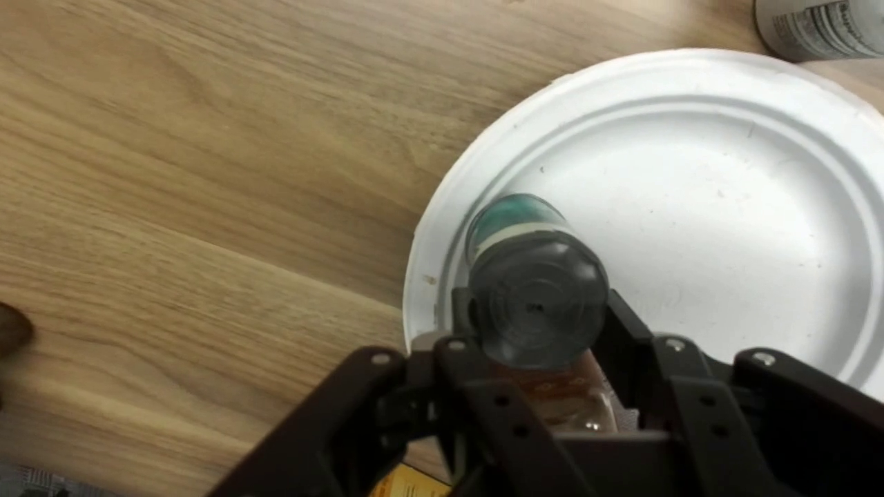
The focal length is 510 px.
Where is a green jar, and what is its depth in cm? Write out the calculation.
Location: (534, 284)
Edge pixels: (467, 281), (608, 283)
Span in pixels = sqrt((608 - 467)^2 + (283 - 281)^2) = 141 px
Real span ≈ 4.2 cm
Distance = focal length * real span / span in pixels = 510 * 4.2 / 141 = 15.2 cm
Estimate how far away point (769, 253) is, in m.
0.222
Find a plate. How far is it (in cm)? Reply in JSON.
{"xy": [732, 208], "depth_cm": 21.7}
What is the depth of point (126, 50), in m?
0.211
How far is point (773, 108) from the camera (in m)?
0.185
